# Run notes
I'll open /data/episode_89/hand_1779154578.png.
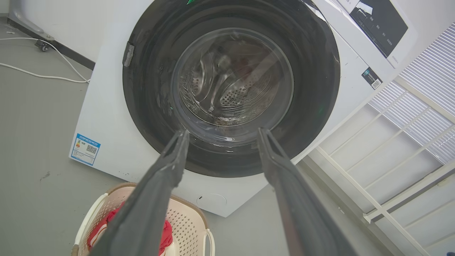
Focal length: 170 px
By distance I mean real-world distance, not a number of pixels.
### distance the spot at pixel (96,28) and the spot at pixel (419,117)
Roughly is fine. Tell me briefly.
Roughly 226 cm.

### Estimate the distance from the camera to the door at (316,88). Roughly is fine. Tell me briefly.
Roughly 41 cm.

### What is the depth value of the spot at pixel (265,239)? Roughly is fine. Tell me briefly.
80 cm from the camera.

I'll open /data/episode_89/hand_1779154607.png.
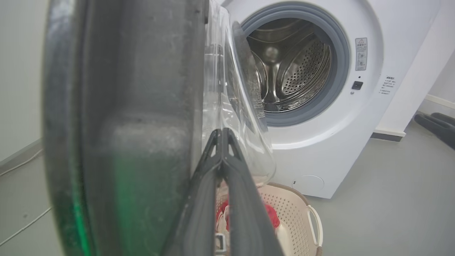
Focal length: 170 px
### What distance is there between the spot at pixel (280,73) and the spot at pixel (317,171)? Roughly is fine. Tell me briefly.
Looks like 49 cm.

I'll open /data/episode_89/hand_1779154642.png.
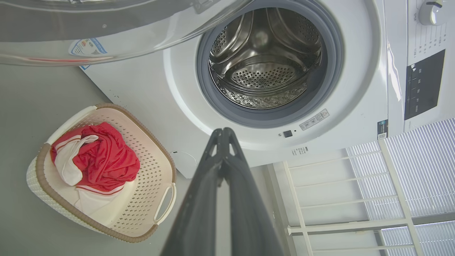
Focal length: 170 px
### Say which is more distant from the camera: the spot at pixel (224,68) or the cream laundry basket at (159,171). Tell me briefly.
The spot at pixel (224,68), I'd say.

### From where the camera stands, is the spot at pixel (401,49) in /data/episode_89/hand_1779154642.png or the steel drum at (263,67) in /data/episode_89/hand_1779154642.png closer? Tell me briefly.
Should be the spot at pixel (401,49) in /data/episode_89/hand_1779154642.png.

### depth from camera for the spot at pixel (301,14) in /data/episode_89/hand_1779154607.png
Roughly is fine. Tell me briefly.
Roughly 42 cm.

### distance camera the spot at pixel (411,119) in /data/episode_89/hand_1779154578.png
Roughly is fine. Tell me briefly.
The spot at pixel (411,119) in /data/episode_89/hand_1779154578.png sits about 132 cm away.

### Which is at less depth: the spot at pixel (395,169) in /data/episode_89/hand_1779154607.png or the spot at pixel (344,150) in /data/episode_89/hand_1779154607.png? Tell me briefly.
The spot at pixel (344,150) in /data/episode_89/hand_1779154607.png is nearer the lens.

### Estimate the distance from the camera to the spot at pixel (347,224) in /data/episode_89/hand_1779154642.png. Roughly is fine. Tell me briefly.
152 cm.

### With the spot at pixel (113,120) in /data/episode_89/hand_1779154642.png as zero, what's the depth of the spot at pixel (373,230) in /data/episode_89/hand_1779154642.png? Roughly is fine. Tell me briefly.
By about 97 cm.

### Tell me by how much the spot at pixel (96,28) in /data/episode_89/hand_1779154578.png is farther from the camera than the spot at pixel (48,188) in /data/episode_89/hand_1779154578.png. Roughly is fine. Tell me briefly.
Looks like 41 cm.

